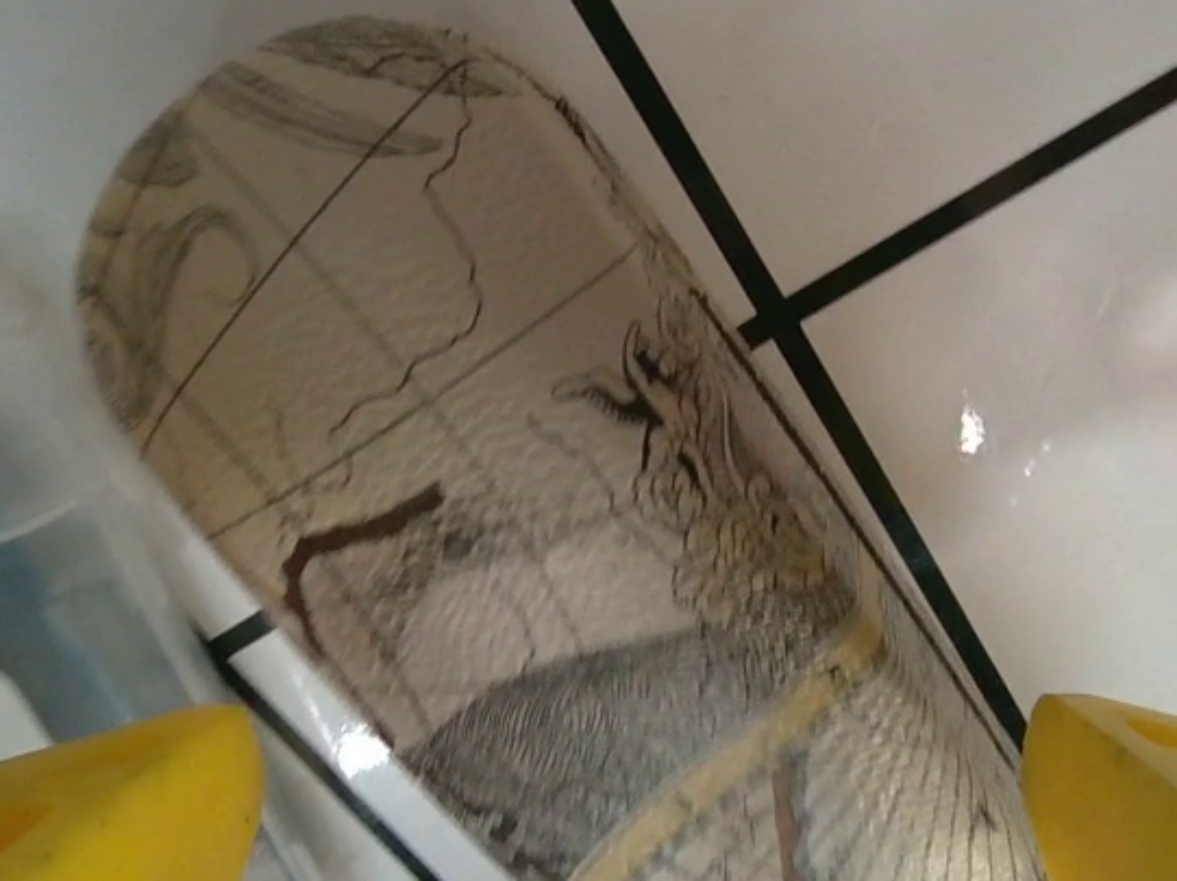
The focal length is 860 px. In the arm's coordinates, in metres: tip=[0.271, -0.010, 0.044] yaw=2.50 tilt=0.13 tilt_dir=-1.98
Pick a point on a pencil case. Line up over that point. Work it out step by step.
Pencil case: pixel (512, 507)
Spot straight below the gripper: (638, 746)
Offset right in the picture ~ -0.012 m
Offset up in the picture ~ 0.029 m
Picture right, in the arm's axes = (cos(yaw), sin(yaw)) = (cos(2.50), sin(2.50)) = (-0.801, 0.598)
Picture up, in the arm's axes = (-sin(yaw), cos(yaw)) = (-0.598, -0.801)
Move = offset right * picture right + offset up * picture up = -0.012 * (-0.801, 0.598) + 0.029 * (-0.598, -0.801) = (-0.008, -0.030) m
Target = tip + move = (0.271, -0.010) + (-0.008, -0.030) = (0.263, -0.040) m
Distance to move = sqrt((-0.008)**2 + (-0.030)**2) = 0.031 m
Lined up before the move (within 0.02 m)? 0.031 >= 0.02, so no
